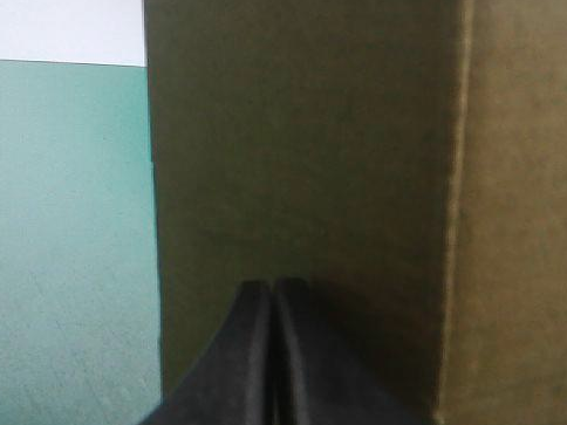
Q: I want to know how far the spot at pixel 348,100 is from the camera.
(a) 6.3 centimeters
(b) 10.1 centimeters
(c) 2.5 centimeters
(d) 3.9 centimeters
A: b
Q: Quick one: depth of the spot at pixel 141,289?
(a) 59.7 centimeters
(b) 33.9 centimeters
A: a
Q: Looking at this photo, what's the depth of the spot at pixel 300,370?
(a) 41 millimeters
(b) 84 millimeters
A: b
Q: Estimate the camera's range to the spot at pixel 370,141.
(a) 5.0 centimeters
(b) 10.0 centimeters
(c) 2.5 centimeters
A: b
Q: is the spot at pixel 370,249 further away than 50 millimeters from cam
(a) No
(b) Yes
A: b
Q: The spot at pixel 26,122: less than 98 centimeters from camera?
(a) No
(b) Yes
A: b
